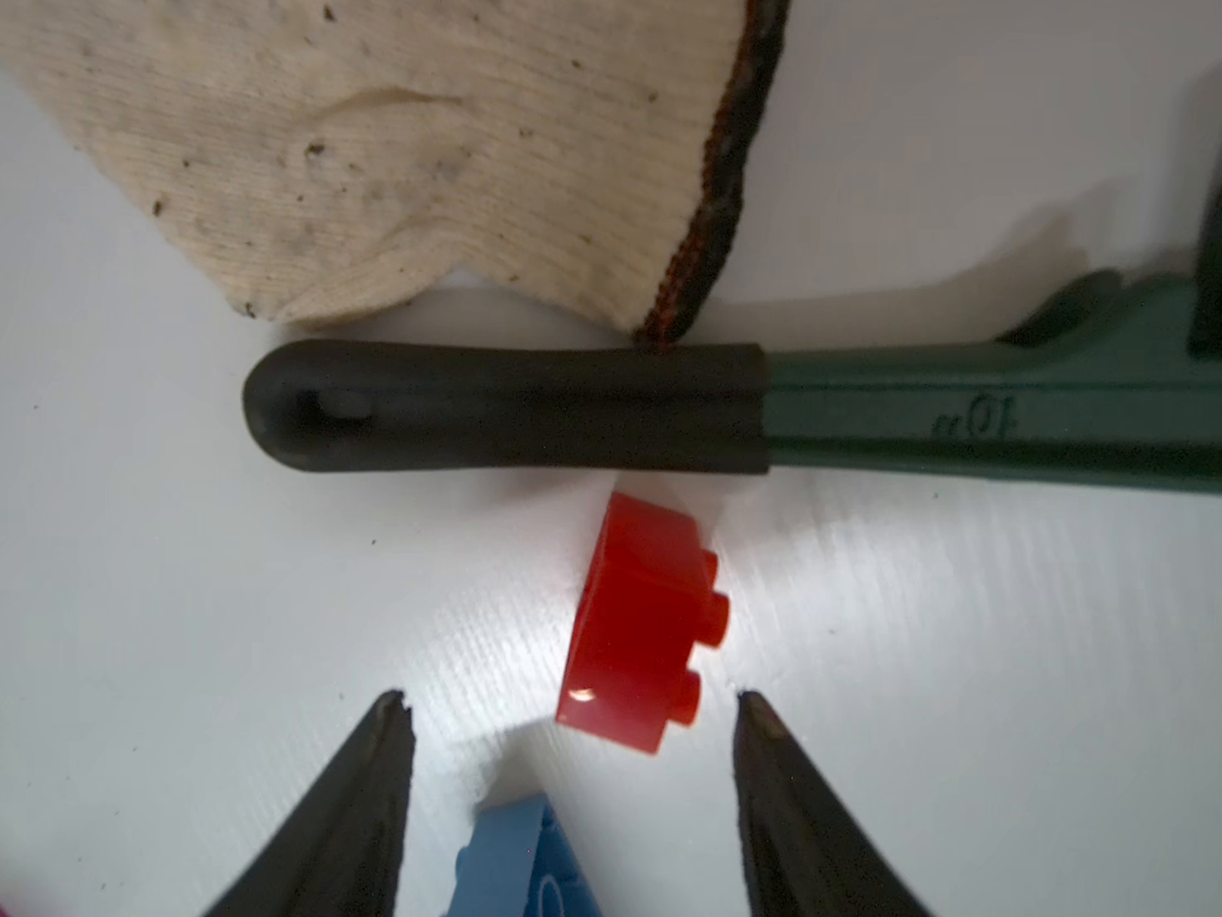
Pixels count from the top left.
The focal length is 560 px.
**Question:** What horizontal direction, left or right, takes the red brick seen at x=643, y=625 to the white glove in this picture?
**Answer:** Left

**Question:** Direction check: does moving the black handle to the white glove mean going left or right in the image?
**Answer:** Left

**Question:** Is the red brick seen at x=643, y=625 less than 10 millimeters wide from edge to edge?
**Answer:** No

**Question:** Using the black handle as the origin, is the red brick seen at x=643, y=625 up or down along the image's vertical axis?
**Answer:** Down

**Question:** To get to the black handle, what vertical direction in the photo does the white glove need to move in?
**Answer:** Down

